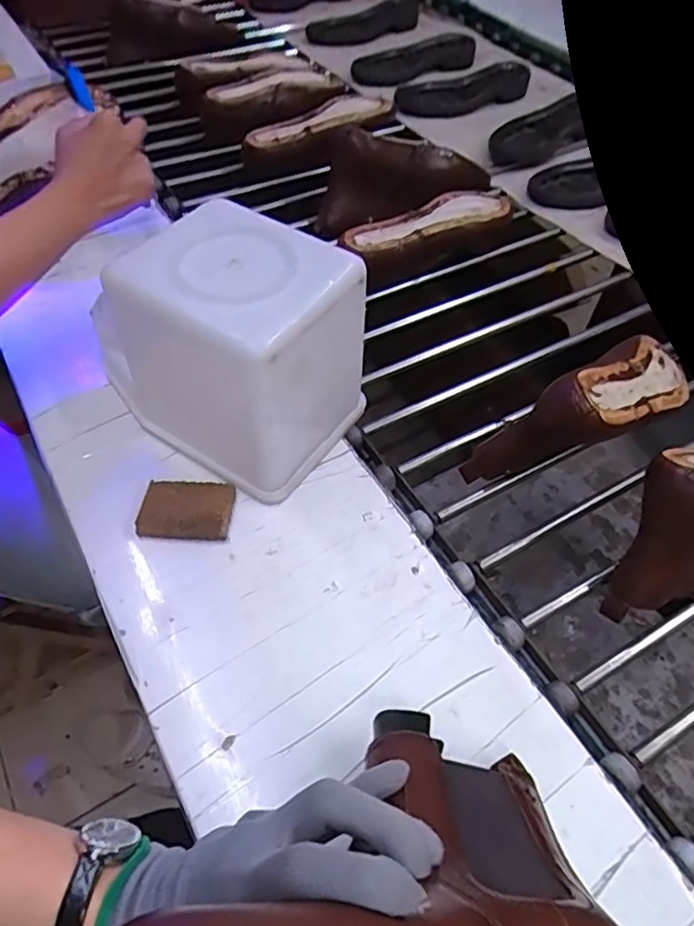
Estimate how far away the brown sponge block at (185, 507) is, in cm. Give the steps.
Edges: (139, 509), (232, 513)
Actual size ≈ 7.5 cm
Apparent size = sqrt((232 - 139)^2 + (513 - 509)^2) = 93 px
Focal length ≈ 600 px
Distance from the camera = focal length * actual size / apparent size = 600 * 7.5 / 93 = 48.4 cm
